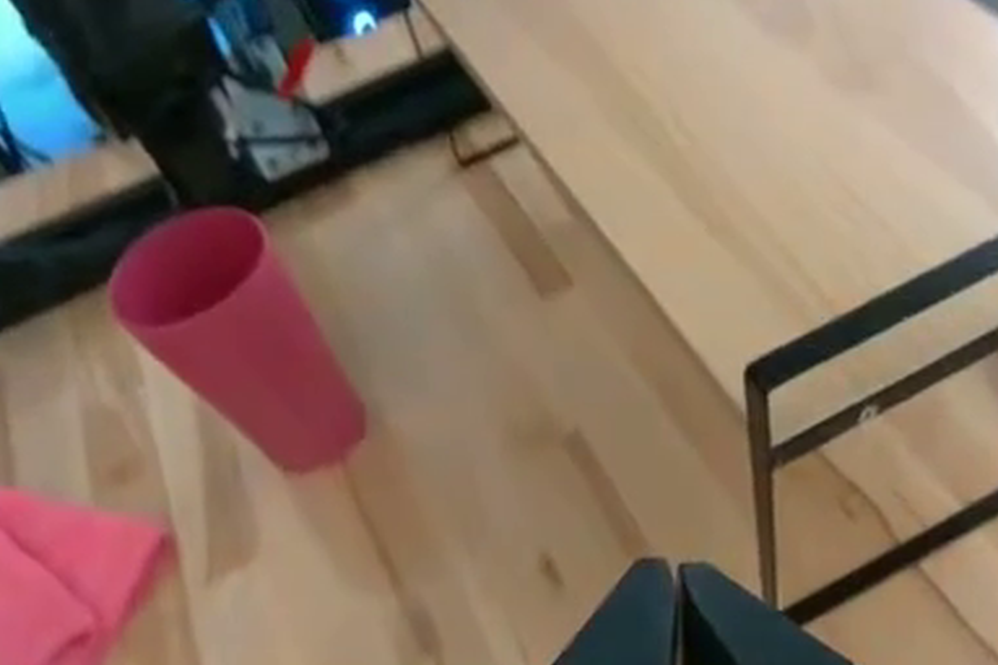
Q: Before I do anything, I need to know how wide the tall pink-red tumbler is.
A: 0.065 m
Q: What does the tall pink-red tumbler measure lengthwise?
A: 0.141 m
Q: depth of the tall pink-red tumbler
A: 0.403 m
